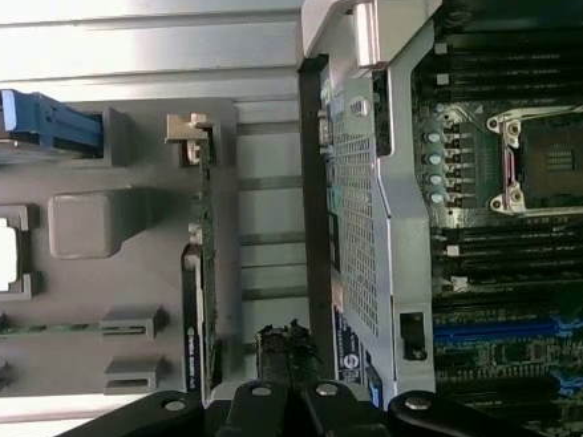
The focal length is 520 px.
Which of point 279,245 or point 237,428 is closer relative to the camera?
point 237,428

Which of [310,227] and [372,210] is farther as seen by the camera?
[310,227]

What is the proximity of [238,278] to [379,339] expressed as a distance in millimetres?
156

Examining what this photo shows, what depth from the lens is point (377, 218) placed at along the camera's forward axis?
0.750 ft

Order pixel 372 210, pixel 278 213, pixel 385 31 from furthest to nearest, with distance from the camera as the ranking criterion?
pixel 278 213
pixel 372 210
pixel 385 31

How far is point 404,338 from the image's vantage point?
0.22 m

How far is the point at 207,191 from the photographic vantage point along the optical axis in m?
0.31

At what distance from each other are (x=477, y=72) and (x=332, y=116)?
115mm

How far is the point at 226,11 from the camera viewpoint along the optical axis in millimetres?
363

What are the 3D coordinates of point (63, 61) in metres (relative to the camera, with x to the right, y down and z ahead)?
(-0.162, -0.111, 0.356)

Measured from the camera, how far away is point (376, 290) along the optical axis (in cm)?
24.1

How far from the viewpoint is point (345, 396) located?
0.11 metres

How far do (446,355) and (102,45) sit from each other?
0.33 m

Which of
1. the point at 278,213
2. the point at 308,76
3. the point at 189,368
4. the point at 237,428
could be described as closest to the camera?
the point at 237,428

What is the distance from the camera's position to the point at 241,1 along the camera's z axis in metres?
0.36

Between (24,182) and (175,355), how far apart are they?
0.529 ft

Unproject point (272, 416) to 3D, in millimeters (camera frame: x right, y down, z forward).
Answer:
(-4, 37, 99)

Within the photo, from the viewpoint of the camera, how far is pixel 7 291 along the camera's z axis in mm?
347

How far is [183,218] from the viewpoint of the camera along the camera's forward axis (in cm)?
36.7

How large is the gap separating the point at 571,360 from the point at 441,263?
121mm

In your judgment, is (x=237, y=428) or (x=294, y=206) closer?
(x=237, y=428)

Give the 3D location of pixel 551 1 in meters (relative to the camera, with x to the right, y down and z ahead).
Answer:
(0.146, -0.122, 0.294)
